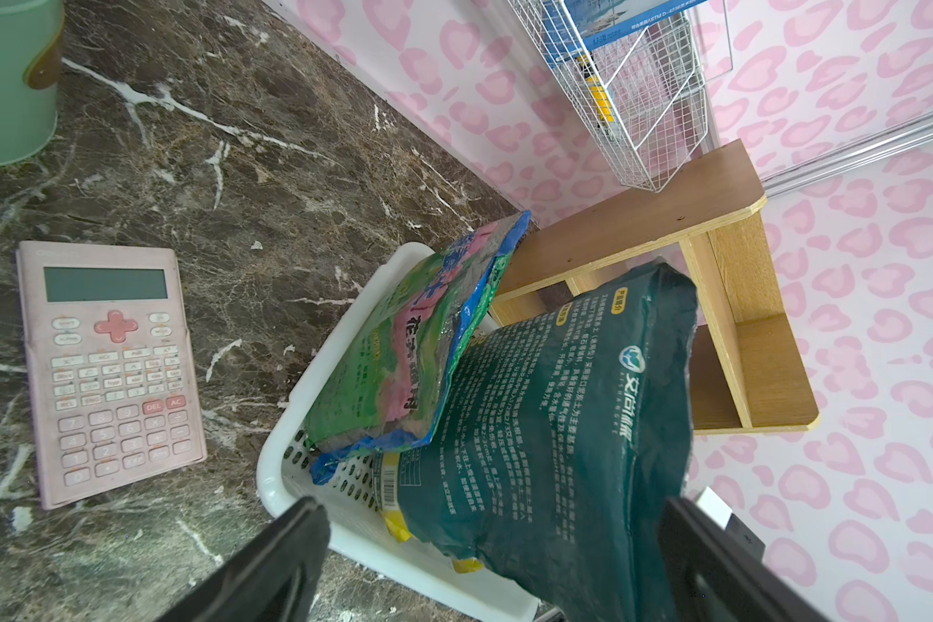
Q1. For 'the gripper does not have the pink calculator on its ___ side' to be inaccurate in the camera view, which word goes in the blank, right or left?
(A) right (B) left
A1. (B)

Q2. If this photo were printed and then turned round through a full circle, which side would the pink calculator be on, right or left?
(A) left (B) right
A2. (A)

